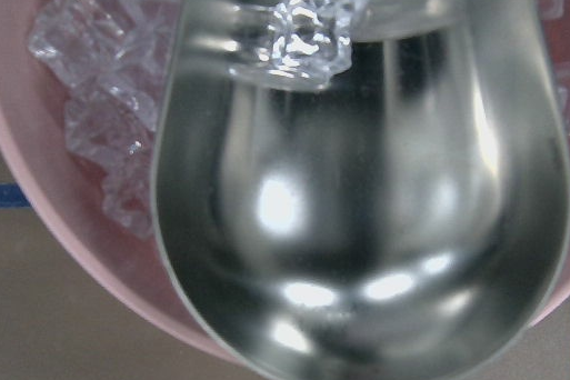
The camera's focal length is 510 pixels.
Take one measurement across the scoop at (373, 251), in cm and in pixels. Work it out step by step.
True size ≈ 9.6 cm
Edge pixels: (162, 253), (565, 250)
Apparent size = √((565 − 162)² + (253 − 250)²) = 403 px
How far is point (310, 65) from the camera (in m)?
0.147
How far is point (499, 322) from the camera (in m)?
0.126
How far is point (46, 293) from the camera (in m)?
0.213
